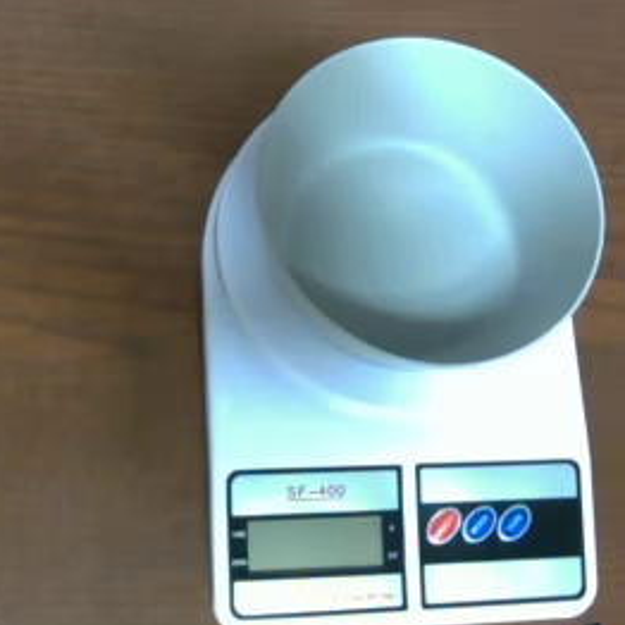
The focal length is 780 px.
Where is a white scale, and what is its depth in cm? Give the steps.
Location: (404, 471)
Opposite edges: (209, 382), (576, 363)
Size in the image = sqrt((576 - 209)^2 + (382 - 363)^2) = 367 px
Actual size: about 14.9 cm
Distance from the camera = focal length * actual size / size in the image = 780 * 14.9 / 367 = 31.7 cm
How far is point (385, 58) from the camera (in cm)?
26.7
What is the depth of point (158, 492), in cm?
30.8
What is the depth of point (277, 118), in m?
0.251
